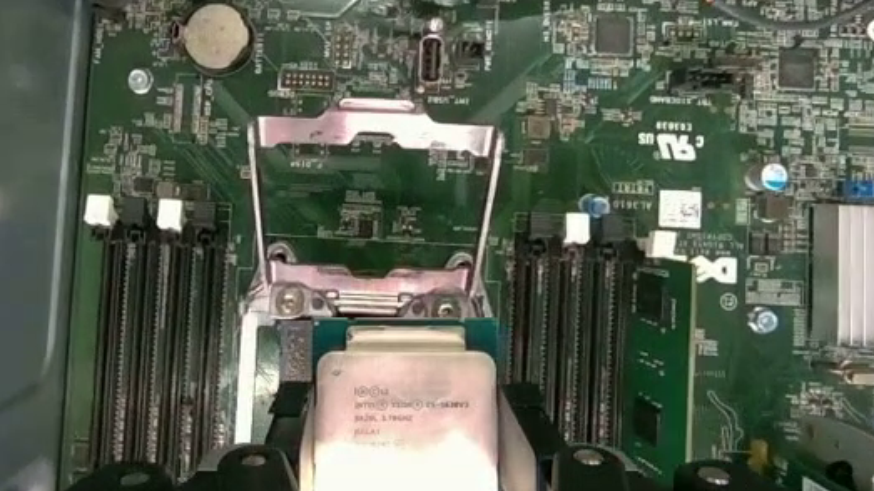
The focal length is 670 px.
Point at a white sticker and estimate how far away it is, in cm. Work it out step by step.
Pixel: (677, 206)
Endpoints: (659, 210), (701, 210)
Apparent span = 701 - 659 = 42 px
Physical span ~ 1.3 cm
Distance from the camera = focal length * physical span / apparent span = 670 * 1.3 / 42 = 20.7 cm
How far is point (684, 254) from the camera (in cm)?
20.2
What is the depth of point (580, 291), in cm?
19.7
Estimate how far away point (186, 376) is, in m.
0.20
